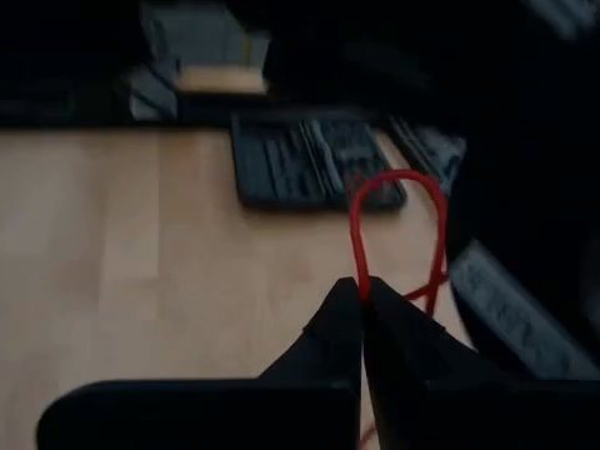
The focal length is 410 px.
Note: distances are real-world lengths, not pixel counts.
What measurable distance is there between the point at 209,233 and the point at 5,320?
0.536ft

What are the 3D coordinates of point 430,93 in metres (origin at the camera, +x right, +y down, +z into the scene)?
(0.028, -0.028, 0.085)

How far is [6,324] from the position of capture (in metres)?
0.292

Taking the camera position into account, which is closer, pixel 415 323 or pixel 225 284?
pixel 415 323

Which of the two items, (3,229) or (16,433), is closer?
(16,433)

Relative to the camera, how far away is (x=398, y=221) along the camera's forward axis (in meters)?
0.432

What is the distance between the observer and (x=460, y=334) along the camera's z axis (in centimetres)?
33.4

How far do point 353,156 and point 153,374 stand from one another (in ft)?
1.011

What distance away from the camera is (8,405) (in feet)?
0.833

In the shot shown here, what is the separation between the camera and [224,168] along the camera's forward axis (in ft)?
1.502

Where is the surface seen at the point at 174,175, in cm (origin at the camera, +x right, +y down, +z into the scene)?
(-13.2, -5.2, 43.7)

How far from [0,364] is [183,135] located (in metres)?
0.303

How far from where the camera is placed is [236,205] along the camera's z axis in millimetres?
415

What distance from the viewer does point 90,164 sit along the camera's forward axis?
432 millimetres

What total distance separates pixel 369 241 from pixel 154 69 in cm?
35.2

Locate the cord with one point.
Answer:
(358, 238)

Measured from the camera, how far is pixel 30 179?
0.404 meters
